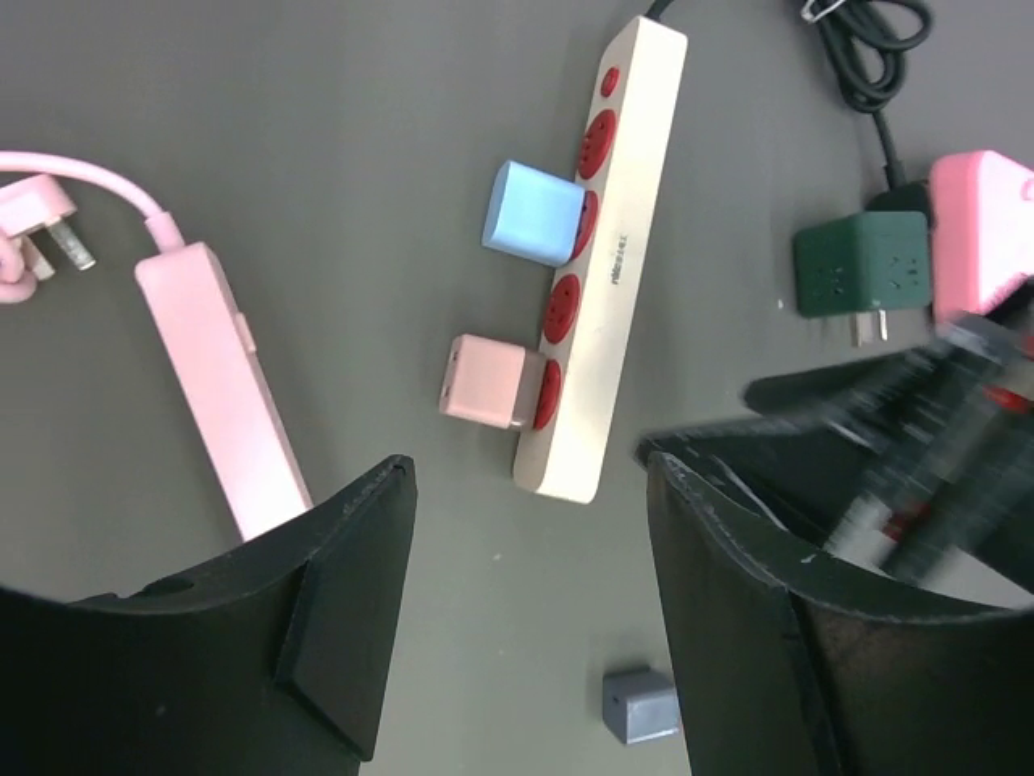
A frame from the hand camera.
(1) Would a gripper moving from the green cube near column 863, row 262 to the pink USB plug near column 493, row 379 need to go leftward in the frame?
Solution: yes
(2) If the green cube near column 863, row 262 stays put and the pink USB plug is nudged sideways toward it, is the pink USB plug nudged left or right?
Solution: right
(3) A horizontal line sweeps up the photo from the bottom edge. Which of the pink USB plug or the green cube near column 863, row 262 does it touch first?
Solution: the pink USB plug
(4) If this image loads line by line from the bottom up, which of the pink USB plug or the green cube near column 863, row 262 appears on screen first?
Solution: the pink USB plug
